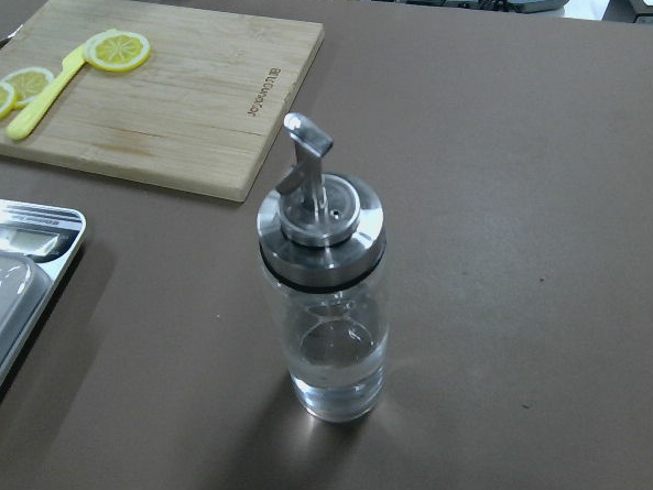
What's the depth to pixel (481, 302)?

It's roughly 35.7 centimeters from the lens.

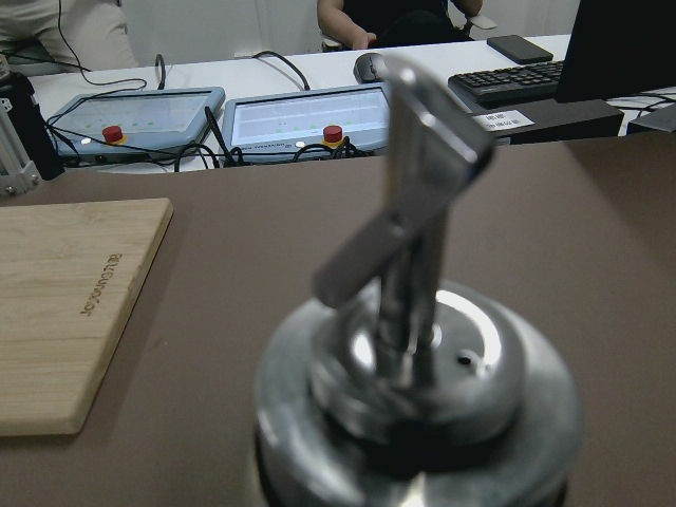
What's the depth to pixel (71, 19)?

It's roughly 126.0 centimeters from the lens.

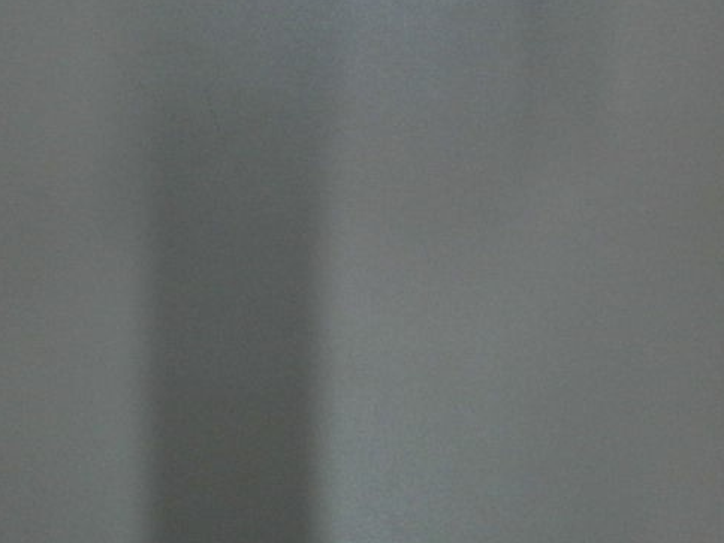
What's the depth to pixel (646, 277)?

It's roughly 37.0 centimeters from the lens.

